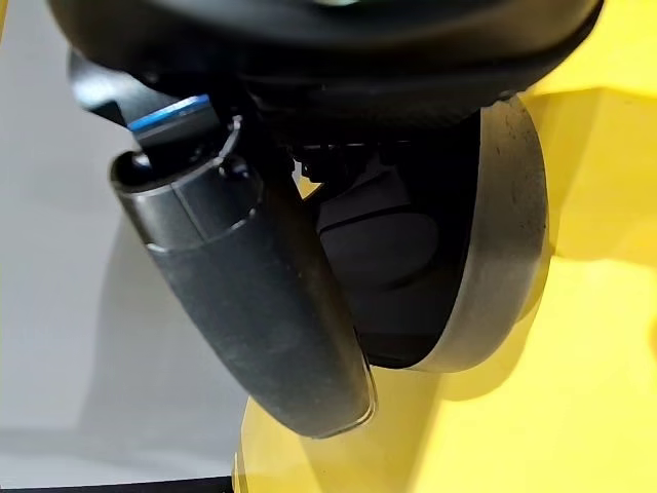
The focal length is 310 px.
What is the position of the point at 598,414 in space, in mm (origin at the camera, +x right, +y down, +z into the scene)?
(79, 47, 91)

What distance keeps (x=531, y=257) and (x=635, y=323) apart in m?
0.032

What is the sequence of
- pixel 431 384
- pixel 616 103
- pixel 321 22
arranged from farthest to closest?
pixel 431 384 > pixel 616 103 > pixel 321 22

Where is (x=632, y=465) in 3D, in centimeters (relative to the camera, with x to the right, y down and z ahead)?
(8.1, 5.7, 8.1)

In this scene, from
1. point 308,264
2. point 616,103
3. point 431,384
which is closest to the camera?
point 308,264

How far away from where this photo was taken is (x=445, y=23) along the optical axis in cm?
4.1

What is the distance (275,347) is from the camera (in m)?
0.065

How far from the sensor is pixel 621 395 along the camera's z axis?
8.7 cm

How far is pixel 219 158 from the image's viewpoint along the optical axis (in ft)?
0.165

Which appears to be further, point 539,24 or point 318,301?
point 318,301

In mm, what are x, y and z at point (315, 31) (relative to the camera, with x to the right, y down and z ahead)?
(-2, -29, 42)

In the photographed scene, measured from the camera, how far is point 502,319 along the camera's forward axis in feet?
0.374

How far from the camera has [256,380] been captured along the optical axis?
0.231 ft

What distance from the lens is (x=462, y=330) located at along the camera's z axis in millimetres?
111

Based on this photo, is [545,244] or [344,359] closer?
[344,359]

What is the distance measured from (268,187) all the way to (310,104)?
1.6 cm

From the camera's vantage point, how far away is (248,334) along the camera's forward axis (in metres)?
0.063

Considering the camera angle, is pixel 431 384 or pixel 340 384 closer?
pixel 340 384

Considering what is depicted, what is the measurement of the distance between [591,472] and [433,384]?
0.069 m

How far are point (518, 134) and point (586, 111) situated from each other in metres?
0.024

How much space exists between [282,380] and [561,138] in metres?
0.123

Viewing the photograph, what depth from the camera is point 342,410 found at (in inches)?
3.10

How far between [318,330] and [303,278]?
12 mm
